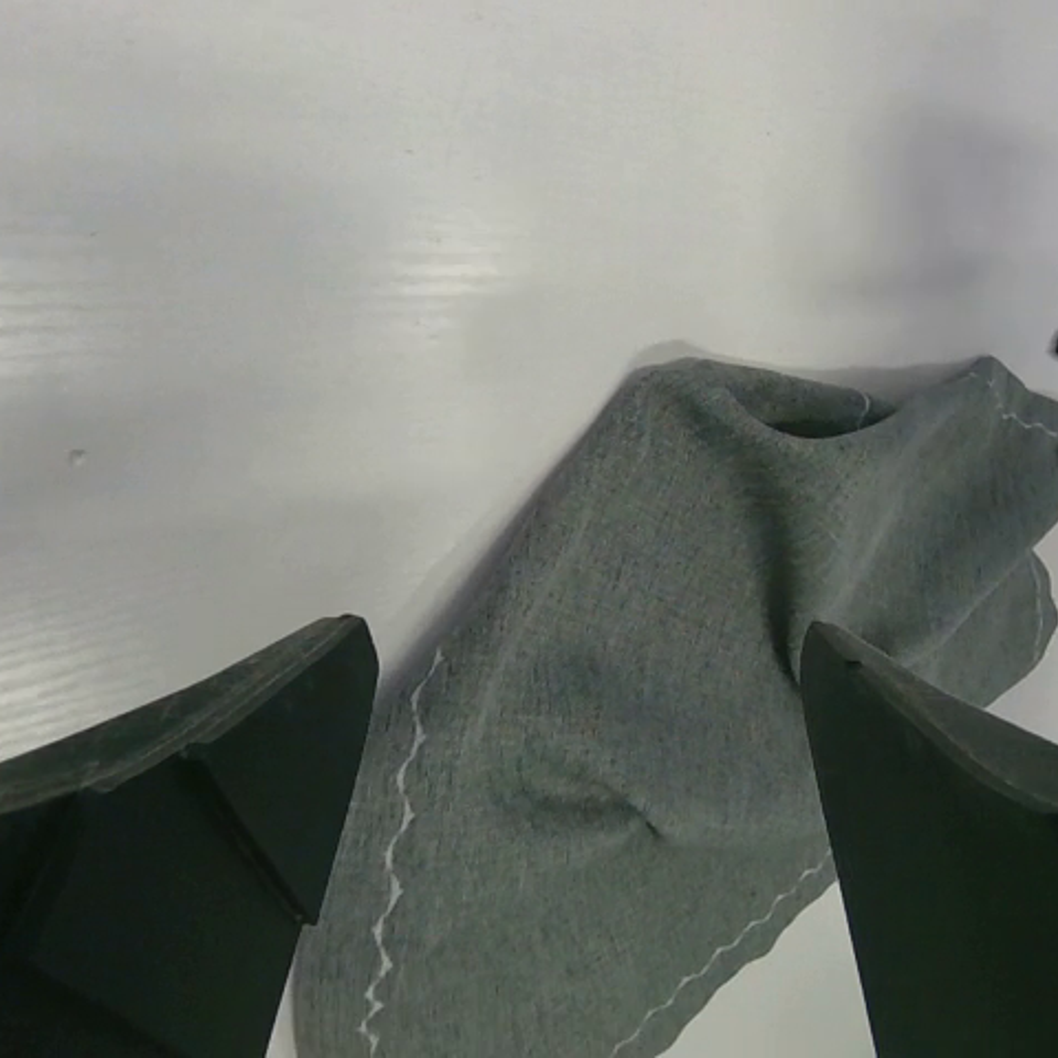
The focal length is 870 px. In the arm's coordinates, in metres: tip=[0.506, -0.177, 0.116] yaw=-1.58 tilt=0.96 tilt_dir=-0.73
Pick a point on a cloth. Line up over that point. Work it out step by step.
Cloth: pixel (585, 825)
Going straight down, the gripper lands at: (322, 531)
Gap right in the image ~ 0.084 m
Gap up in the image ~ -0.117 m
Image right, in the arm's axes = (cos(yaw), sin(yaw)) = (cos(-1.58), sin(-1.58)) = (-0.009, -1.000)
Image up, in the arm's axes = (-sin(yaw), cos(yaw)) = (1.000, -0.009)
Move = gap right * image right + gap up * image up = 0.084 * (-0.009, -1.000) + (-0.117) * (1.000, -0.009) = (-0.118, -0.083) m
Goal = tip + move = (0.506, -0.177) + (-0.118, -0.083) = (0.388, -0.260) m
Length of the move = sqrt((-0.118)**2 + (-0.083)**2) = 0.144 m
Lined up before the move (within 0.02 m)? 0.144 >= 0.02, so no
